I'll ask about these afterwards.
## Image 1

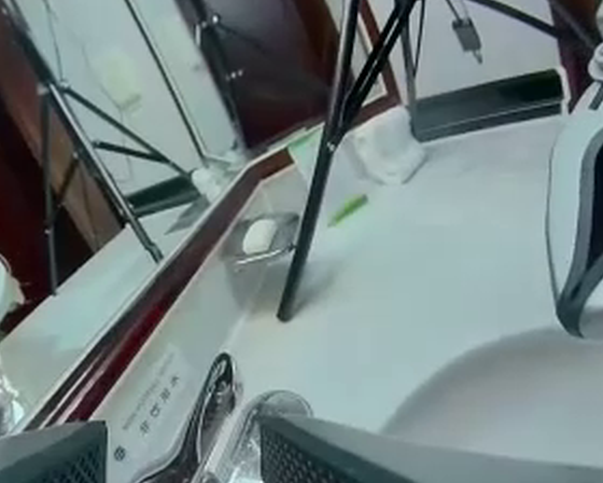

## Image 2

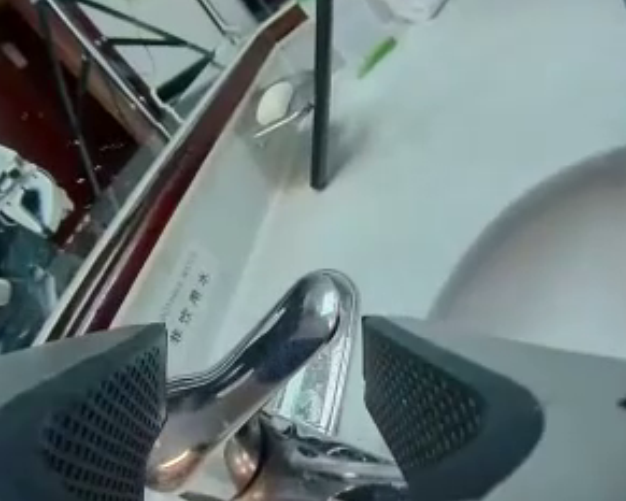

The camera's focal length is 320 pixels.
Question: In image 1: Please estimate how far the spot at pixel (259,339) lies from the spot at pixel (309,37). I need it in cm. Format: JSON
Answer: {"result_cm": 68.7}

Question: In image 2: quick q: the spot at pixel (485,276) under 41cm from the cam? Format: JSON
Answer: {"result": true}

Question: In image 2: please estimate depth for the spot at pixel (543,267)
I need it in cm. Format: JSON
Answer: {"result_cm": 19.2}

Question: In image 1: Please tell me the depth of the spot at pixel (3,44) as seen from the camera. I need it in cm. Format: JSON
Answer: {"result_cm": 85.1}

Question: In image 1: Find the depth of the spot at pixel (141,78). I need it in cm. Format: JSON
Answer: {"result_cm": 70.9}

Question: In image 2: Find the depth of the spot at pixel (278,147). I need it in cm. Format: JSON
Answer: {"result_cm": 37.1}

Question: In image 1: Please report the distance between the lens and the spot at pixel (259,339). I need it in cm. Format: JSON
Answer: {"result_cm": 35.9}

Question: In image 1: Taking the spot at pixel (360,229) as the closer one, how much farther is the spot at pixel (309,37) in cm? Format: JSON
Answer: {"result_cm": 20.2}

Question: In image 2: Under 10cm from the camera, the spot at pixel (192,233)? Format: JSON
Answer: {"result": false}

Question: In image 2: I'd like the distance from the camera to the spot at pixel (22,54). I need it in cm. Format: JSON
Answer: {"result_cm": 94.2}

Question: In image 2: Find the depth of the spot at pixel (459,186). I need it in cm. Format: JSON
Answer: {"result_cm": 25.3}

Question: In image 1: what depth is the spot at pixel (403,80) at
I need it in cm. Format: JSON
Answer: {"result_cm": 65.1}

